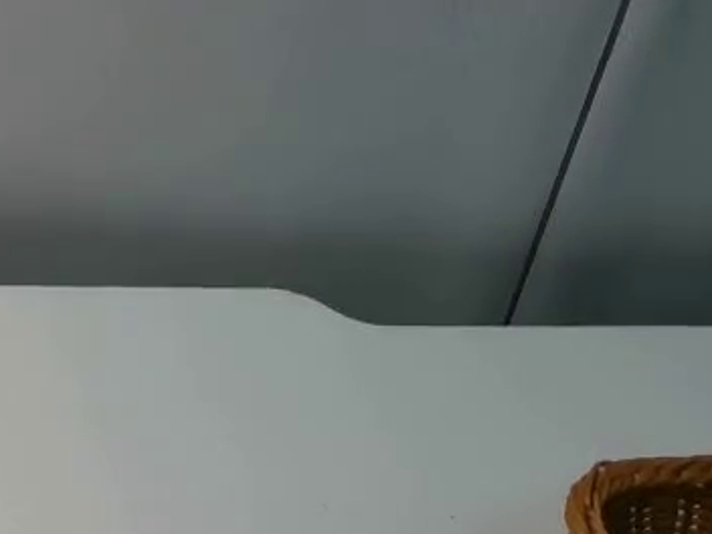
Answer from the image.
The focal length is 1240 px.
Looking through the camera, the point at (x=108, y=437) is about 59.0 cm away.
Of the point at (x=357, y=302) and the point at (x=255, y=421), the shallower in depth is the point at (x=255, y=421).
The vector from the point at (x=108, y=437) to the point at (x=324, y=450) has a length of 10.6 cm.
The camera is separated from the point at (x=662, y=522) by 55.1 cm.
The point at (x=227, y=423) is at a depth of 61.0 cm.
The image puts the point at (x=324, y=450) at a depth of 60.7 cm.
